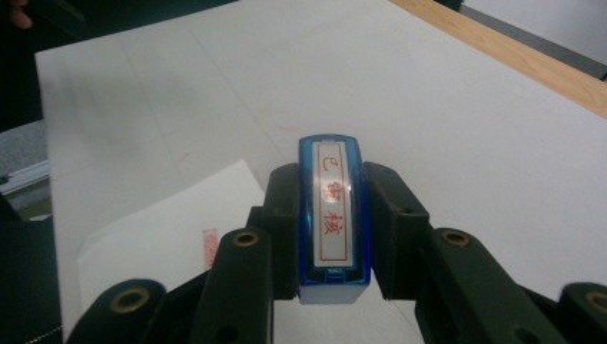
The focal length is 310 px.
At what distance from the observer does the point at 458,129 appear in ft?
1.023

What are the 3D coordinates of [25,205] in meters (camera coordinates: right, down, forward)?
(-0.964, 0.119, 1.072)

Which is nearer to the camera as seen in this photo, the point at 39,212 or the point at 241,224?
the point at 241,224

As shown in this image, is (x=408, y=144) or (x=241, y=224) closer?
(x=241, y=224)

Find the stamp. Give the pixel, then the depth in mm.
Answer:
(332, 221), 86 mm

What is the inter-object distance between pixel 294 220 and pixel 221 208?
0.197 meters

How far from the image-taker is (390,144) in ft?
0.994

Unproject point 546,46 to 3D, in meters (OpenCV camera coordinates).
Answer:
(1.151, -0.591, 1.461)

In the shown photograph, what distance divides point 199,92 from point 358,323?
0.294 m

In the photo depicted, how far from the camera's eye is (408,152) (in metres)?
0.295

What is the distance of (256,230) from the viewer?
0.240ft

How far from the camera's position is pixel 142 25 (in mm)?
491

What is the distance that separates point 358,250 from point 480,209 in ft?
0.699

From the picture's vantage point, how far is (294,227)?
0.076 meters

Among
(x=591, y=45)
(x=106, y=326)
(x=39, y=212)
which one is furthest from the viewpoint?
(x=591, y=45)

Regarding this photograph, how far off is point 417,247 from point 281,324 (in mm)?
159

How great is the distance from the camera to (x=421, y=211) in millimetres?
75

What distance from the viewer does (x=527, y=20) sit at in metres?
1.466
